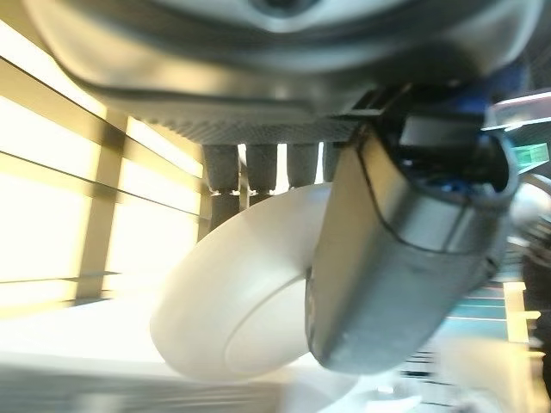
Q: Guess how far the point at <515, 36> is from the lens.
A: About 4.3 cm.
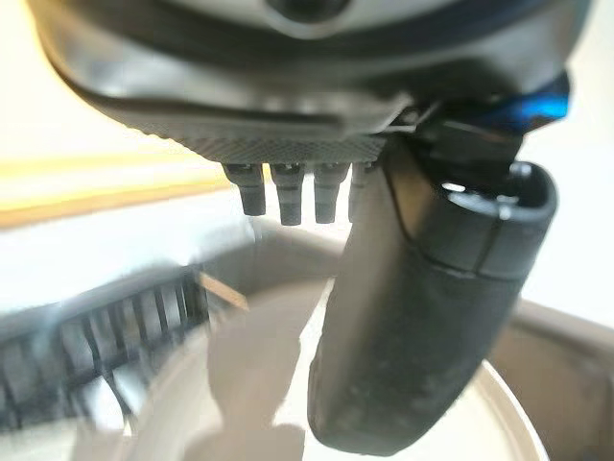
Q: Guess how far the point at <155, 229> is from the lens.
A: About 31.4 cm.
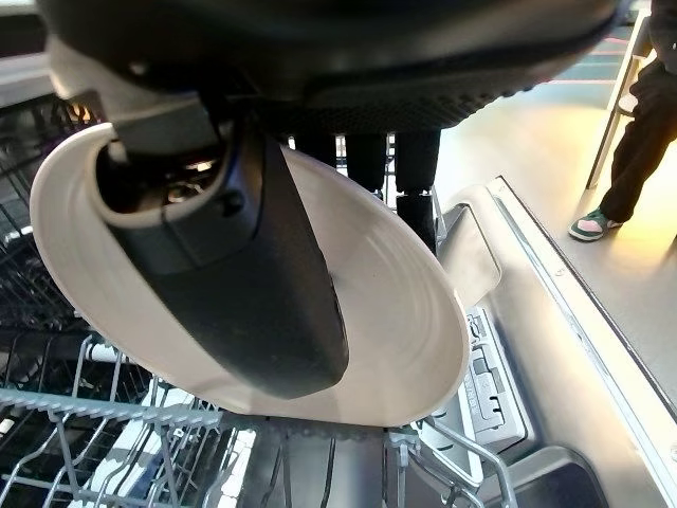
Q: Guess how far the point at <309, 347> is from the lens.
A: About 7.8 cm.
